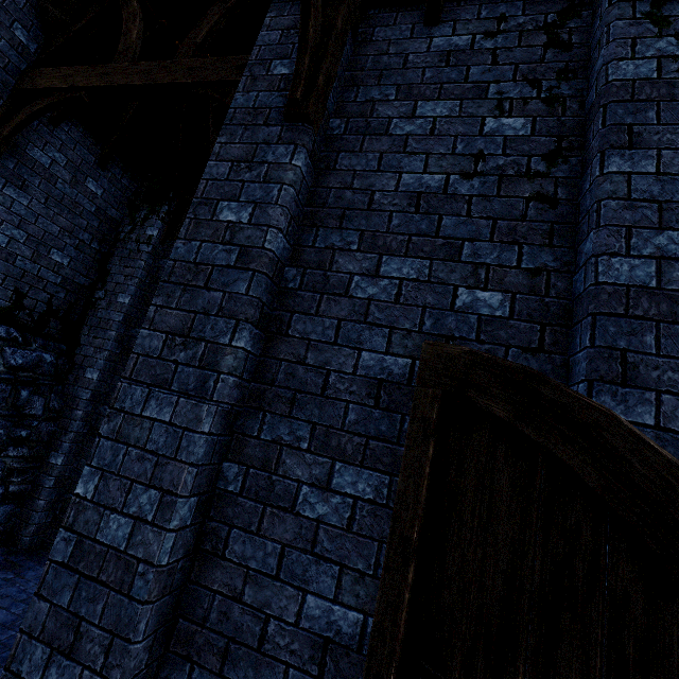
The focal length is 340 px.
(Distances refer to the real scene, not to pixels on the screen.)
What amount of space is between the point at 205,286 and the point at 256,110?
5.38 ft

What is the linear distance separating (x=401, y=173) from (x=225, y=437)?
2.42 metres

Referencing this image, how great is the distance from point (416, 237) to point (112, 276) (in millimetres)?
6581

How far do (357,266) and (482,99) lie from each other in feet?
5.81

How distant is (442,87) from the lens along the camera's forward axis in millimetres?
2902

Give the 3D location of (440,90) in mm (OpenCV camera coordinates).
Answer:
(864, -2123, 2896)

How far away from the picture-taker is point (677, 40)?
2.23 metres

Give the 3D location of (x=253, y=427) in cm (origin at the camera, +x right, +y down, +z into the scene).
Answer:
(-60, 61, 237)

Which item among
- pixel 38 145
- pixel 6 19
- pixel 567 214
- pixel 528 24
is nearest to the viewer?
pixel 567 214

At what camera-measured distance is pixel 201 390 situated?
2.21m

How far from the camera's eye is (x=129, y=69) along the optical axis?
4.47 metres

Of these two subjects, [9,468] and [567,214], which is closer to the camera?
[567,214]

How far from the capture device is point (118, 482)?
213 cm

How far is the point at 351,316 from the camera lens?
246cm

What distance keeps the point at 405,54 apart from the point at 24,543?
849 centimetres

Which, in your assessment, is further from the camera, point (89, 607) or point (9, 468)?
point (9, 468)

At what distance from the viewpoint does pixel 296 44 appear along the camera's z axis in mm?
3025

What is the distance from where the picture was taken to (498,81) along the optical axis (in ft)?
9.19

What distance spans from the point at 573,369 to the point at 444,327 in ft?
2.52

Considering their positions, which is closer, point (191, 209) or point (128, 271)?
point (191, 209)

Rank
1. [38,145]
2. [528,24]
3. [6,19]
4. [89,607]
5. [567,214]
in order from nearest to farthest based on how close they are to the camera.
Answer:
1. [89,607]
2. [567,214]
3. [528,24]
4. [6,19]
5. [38,145]

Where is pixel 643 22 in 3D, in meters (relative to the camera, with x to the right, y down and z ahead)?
(2.09, -2.17, 2.33)

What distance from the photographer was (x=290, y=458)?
225cm
